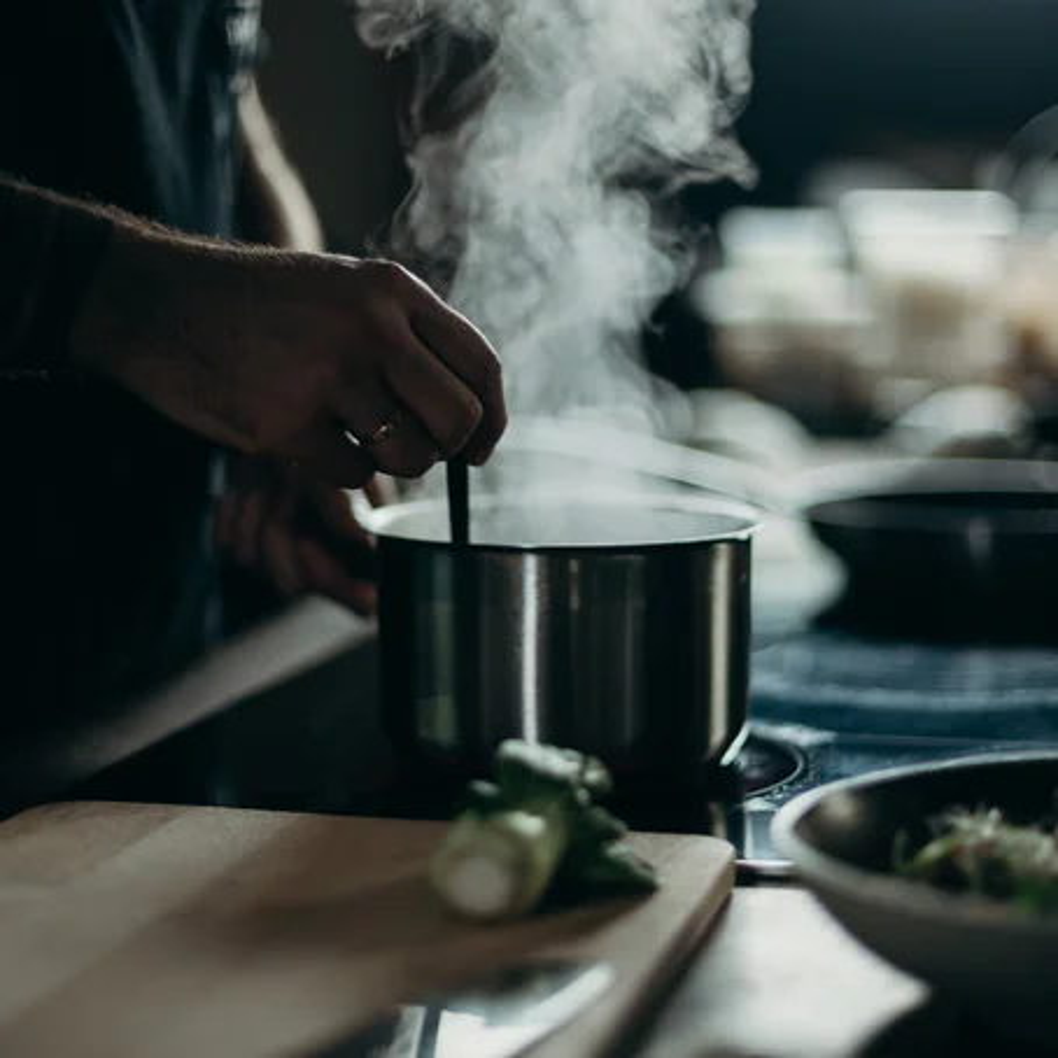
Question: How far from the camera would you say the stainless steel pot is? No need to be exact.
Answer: 1195 millimetres.

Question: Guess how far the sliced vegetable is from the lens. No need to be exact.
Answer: 1054 millimetres.

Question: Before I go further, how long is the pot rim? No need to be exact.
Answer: 180 millimetres.

